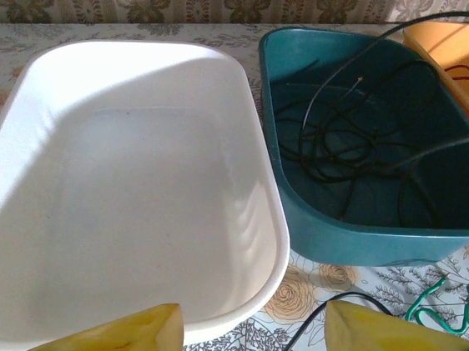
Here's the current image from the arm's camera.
### Splitting the photo down the middle, which half would be safe to throw away if the part of the teal bin @ 466,188 is needed, right or left?
[A] right
[B] left
B

### To group a napkin with the white tray @ 129,200, which side of the photo, right or left, should it be placed on?
[A] right
[B] left
B

### Suppose the image is mirrored across its horizontal midline. Is the teal bin @ 466,188 then right or left of centre?
[A] left
[B] right
B

